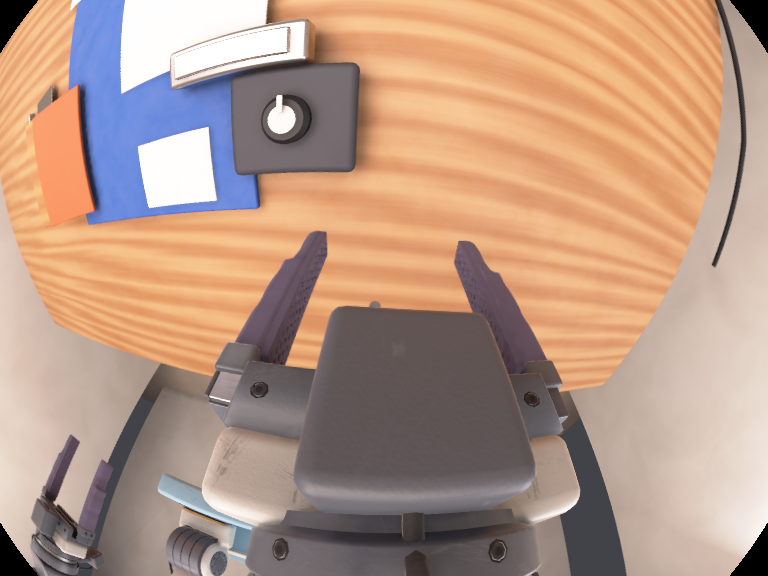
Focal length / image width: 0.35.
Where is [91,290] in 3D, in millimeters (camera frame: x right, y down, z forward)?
(-695, 6, 373)

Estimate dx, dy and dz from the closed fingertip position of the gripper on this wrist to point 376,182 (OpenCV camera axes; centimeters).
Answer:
(-1.3, -8.7, 10.8)

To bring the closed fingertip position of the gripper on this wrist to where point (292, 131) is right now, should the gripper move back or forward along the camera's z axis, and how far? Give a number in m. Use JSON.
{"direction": "forward", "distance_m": 0.036}

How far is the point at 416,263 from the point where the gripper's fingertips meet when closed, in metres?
0.168

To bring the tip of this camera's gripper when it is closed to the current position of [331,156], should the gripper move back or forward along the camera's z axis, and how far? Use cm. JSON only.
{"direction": "forward", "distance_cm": 6.2}

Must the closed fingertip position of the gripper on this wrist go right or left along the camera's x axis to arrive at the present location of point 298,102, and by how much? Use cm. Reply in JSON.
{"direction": "left", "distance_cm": 7.9}

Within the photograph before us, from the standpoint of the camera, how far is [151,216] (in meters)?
0.288

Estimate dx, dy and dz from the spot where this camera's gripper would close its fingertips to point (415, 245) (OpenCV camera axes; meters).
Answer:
(0.032, -0.025, 0.150)

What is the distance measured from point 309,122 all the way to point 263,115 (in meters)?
0.044

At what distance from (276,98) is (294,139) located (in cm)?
4.4

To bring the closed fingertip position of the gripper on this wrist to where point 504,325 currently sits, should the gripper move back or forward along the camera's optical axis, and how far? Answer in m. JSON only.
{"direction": "back", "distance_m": 0.069}

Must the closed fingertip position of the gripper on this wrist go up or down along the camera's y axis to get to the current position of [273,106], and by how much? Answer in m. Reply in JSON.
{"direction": "up", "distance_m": 0.135}

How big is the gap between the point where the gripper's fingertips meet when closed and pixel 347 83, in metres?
0.160

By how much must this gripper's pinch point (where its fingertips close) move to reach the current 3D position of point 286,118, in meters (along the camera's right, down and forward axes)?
(-0.089, -0.121, 0.025)

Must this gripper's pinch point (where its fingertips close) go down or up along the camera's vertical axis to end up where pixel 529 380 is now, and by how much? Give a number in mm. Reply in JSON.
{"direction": "down", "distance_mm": 50}

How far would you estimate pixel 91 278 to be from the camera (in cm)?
35.3

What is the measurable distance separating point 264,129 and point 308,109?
44 millimetres

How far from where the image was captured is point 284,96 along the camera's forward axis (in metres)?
0.186

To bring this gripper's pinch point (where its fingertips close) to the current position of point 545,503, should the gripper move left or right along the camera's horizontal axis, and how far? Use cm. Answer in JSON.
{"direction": "right", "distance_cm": 2.7}

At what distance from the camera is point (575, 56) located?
16.8 cm
